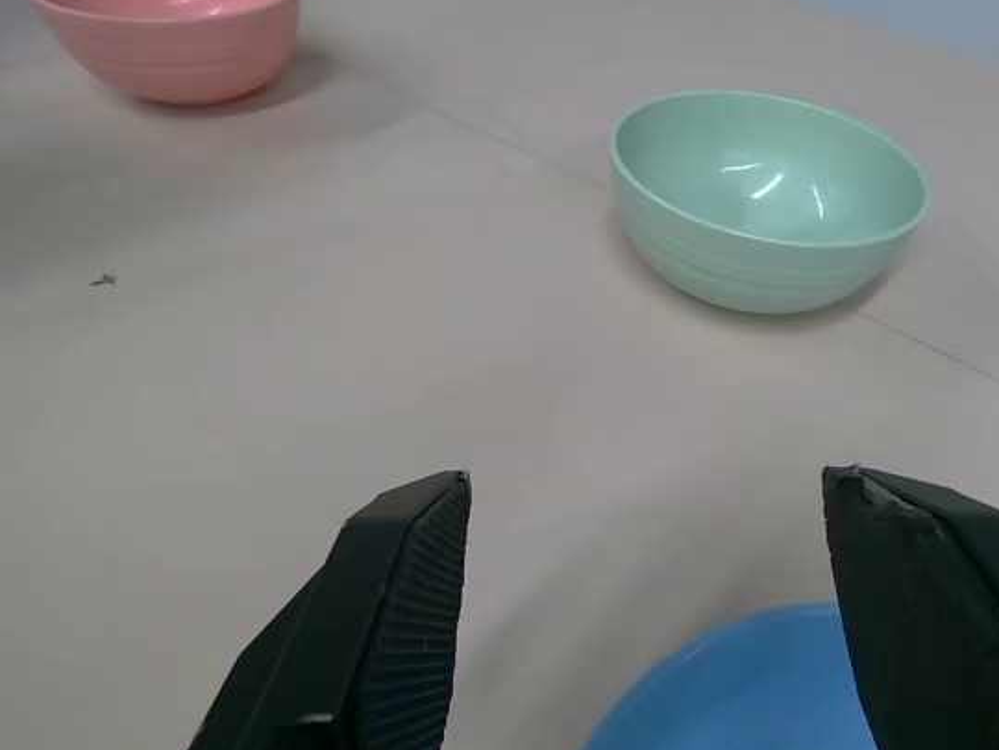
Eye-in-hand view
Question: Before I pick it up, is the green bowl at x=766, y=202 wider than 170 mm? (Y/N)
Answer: N.

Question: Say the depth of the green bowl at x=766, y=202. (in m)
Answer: 0.353 m.

